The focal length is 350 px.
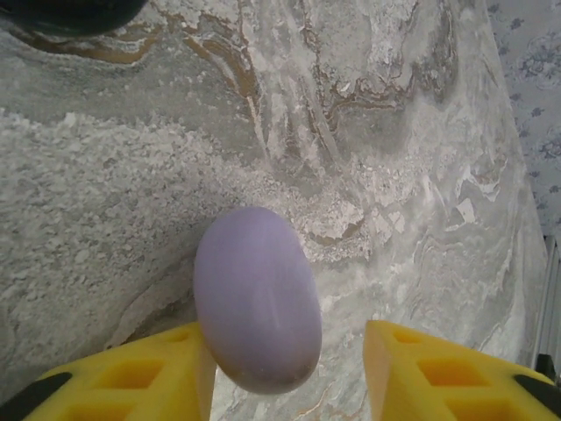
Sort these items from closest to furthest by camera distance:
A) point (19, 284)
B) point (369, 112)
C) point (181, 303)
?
1. point (19, 284)
2. point (181, 303)
3. point (369, 112)

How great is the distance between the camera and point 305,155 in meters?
0.141

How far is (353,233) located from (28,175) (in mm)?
122

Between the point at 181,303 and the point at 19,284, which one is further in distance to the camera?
the point at 181,303

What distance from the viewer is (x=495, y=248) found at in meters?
0.305

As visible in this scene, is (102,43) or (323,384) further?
(323,384)

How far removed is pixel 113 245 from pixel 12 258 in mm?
20

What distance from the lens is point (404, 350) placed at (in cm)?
7.2

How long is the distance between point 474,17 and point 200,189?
36.3cm

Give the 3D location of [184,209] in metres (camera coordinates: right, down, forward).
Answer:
(-0.029, -0.001, 0.101)

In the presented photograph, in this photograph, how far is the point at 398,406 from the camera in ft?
0.213

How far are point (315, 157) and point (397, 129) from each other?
3.11 inches

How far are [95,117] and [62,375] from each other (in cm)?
5.9

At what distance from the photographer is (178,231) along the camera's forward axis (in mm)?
99

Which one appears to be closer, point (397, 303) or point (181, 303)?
point (181, 303)

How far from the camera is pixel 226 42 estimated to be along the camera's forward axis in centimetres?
11.9

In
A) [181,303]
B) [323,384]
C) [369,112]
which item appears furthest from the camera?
[369,112]

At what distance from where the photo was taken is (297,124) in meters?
0.139

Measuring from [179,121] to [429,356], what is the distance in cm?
9.0

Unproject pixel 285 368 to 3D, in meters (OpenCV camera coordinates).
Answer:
(0.000, 0.035, 0.075)

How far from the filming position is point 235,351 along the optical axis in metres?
0.073

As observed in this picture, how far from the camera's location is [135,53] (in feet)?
0.313

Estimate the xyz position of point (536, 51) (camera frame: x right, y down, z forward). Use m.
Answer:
(0.312, -0.198, 0.421)
